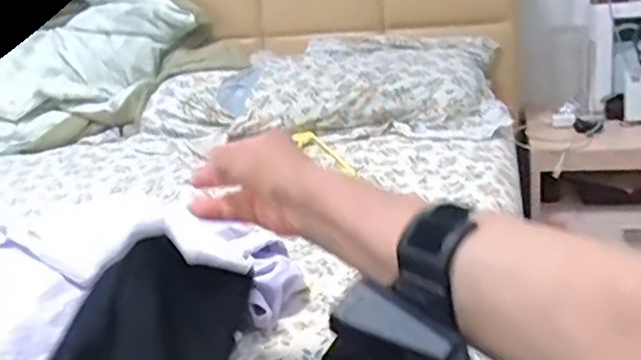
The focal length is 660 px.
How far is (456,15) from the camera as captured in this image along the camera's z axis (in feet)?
5.05

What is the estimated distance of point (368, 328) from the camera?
337 millimetres

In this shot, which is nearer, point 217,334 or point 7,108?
point 217,334

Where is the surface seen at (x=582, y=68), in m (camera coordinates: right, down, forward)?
(0.583, -0.248, 1.468)

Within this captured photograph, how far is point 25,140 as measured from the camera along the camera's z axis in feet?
4.49

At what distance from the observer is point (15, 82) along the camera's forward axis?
145.7cm

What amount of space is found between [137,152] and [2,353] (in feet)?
2.52

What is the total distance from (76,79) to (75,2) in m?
0.18

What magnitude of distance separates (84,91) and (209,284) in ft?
3.43

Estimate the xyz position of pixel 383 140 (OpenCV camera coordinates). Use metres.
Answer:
(0.116, -0.072, 1.205)

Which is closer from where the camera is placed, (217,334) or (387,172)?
(217,334)

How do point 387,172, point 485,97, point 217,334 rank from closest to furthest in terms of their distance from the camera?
point 217,334 < point 387,172 < point 485,97

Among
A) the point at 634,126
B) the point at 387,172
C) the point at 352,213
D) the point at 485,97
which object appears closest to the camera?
the point at 352,213

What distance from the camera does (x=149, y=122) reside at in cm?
133.6

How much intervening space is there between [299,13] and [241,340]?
3.467ft

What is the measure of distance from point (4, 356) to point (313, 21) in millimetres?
1158

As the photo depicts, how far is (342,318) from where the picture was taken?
34.4 centimetres

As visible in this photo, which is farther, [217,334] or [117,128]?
[117,128]

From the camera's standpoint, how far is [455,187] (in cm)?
95.8

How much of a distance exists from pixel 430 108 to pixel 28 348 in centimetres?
84.0

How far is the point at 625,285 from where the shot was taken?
0.27 metres

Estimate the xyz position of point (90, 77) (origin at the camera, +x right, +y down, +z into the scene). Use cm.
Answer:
(-51.7, -23.1, 148.9)

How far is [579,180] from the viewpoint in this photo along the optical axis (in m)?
1.40
